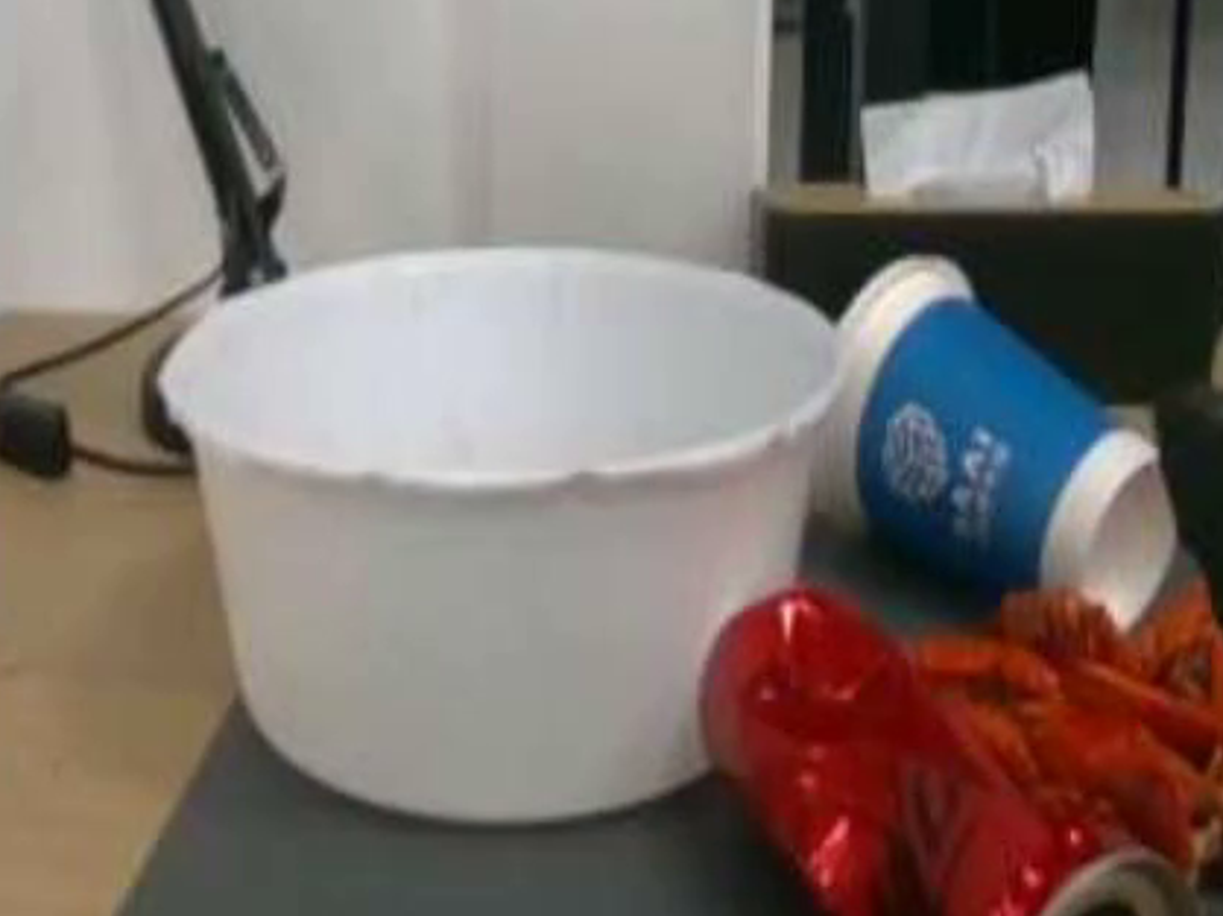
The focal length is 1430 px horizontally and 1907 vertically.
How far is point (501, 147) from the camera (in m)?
0.816
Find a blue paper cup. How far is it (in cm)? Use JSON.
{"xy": [969, 455], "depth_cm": 51.2}
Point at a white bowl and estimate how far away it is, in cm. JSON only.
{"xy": [414, 548], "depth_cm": 38.9}
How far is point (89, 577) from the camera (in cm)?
59.3
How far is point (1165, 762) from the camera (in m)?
0.378
